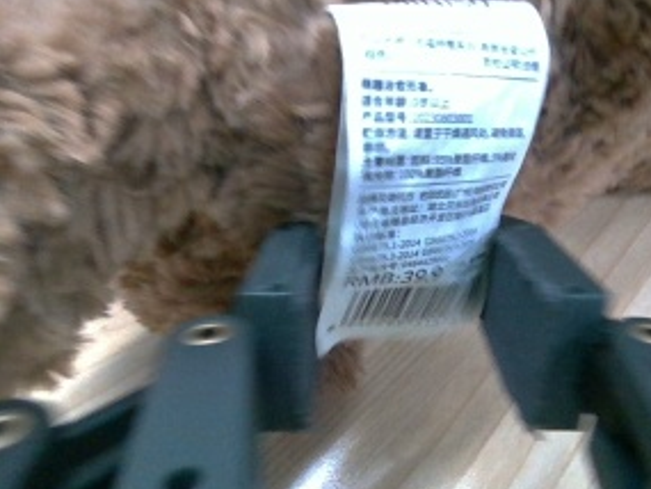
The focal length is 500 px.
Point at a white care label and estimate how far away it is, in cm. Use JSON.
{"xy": [444, 60], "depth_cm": 8.5}
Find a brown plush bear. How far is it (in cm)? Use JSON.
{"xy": [101, 126], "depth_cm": 8.2}
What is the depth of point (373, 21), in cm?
8.3
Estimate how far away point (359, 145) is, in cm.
8.4
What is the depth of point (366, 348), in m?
0.157
